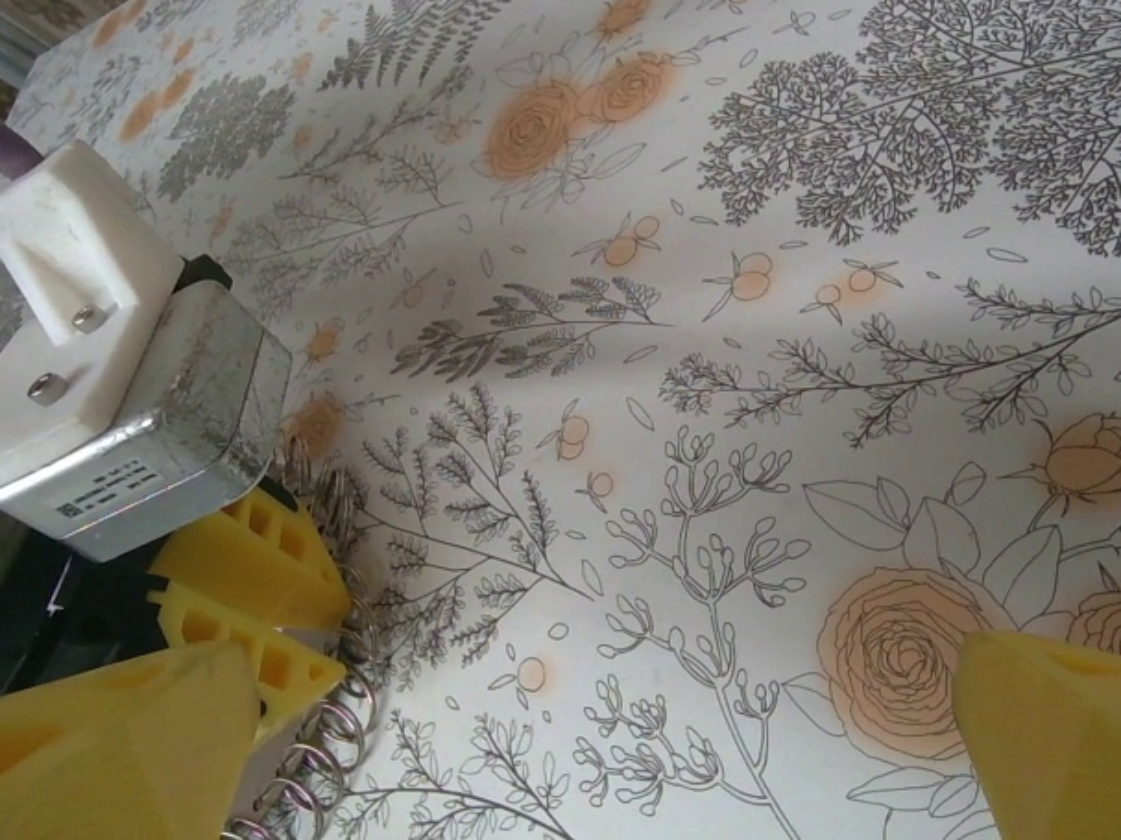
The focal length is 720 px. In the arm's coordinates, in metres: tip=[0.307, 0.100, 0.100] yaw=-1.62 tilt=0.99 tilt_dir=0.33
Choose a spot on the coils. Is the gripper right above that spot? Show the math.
Coils: at (342, 732)
Where the gripper would land: (794, 697)
Offset right in the image ≈ -0.142 m
Offset up in the image ≈ -0.004 m
Image right, in the arm's axes = (cos(yaw), sin(yaw)) = (cos(-1.62), sin(-1.62)) = (-0.049, -0.999)
Image up, in the arm's axes = (-sin(yaw), cos(yaw)) = (0.999, -0.049)
Move = offset right · image right + offset up · image up = -0.142 · (-0.049, -0.999) + (-0.004) · (0.999, -0.049) = (0.003, 0.142) m
New position = tip + move = (0.307, 0.100) + (0.003, 0.142) = (0.310, 0.242) m
Distance to move = √(0.003² + 0.142²) = 0.142 m
Lined up (within 0.02 m)? 0.142 ≥ 0.02, so no
